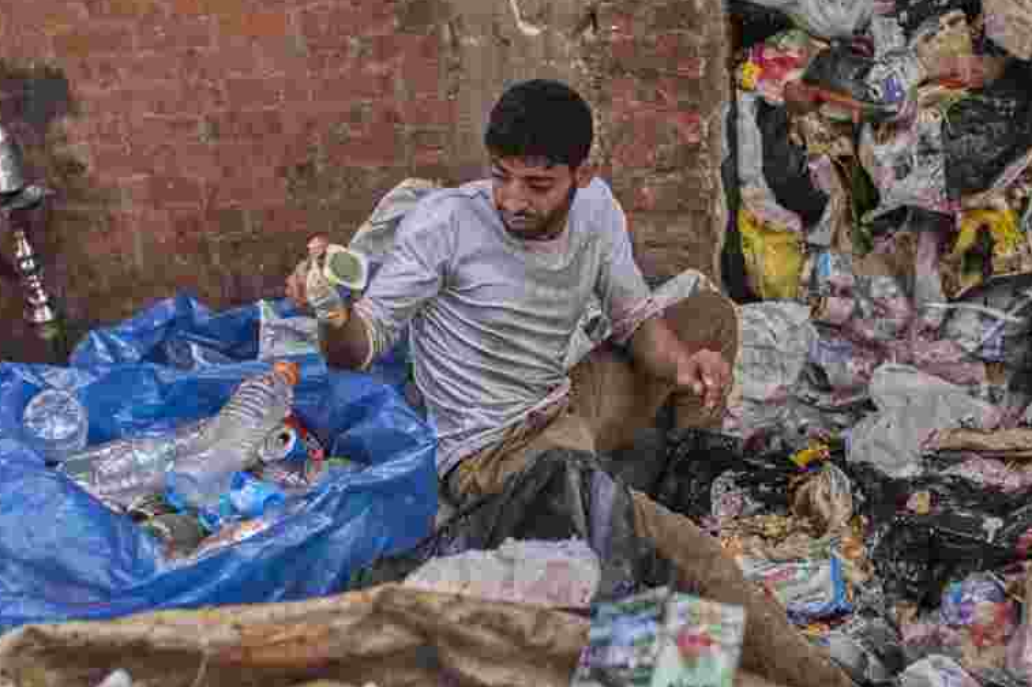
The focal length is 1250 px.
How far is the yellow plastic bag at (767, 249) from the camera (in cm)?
410.5
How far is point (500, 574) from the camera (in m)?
2.248
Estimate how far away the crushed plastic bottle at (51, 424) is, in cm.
295.3
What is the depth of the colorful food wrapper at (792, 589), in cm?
314.3
